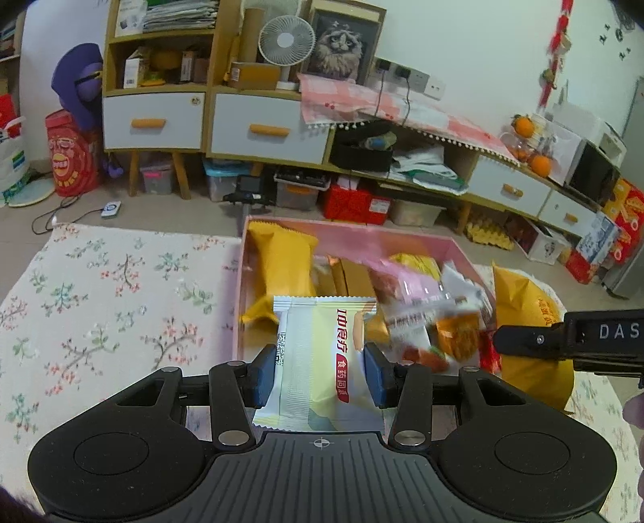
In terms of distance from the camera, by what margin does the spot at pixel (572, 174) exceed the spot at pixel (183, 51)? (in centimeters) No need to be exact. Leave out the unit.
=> 21
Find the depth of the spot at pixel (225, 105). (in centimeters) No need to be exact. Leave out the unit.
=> 74
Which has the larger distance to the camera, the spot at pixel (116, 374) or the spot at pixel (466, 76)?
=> spot at pixel (466, 76)
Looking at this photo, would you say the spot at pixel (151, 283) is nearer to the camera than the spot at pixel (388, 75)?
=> yes
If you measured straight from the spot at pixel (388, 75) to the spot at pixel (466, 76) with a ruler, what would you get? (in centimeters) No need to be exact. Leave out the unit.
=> 36
